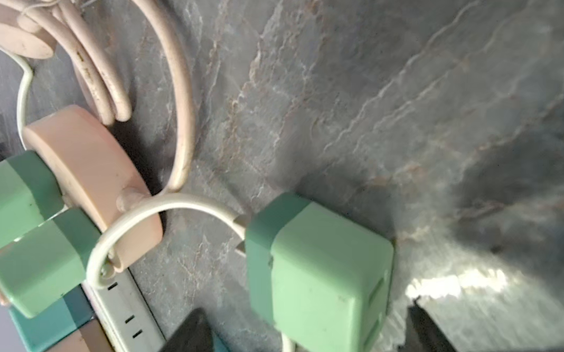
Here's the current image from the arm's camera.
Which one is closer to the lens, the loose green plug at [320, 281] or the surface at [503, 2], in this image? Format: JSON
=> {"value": "surface at [503, 2]"}
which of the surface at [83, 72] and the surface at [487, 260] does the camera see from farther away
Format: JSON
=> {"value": "surface at [83, 72]"}
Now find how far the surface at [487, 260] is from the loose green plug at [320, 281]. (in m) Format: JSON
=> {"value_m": 0.047}
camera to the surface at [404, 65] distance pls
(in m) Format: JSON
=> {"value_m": 0.092}
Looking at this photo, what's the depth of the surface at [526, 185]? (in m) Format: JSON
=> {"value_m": 0.085}
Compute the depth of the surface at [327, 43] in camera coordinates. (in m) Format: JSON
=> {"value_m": 0.105}
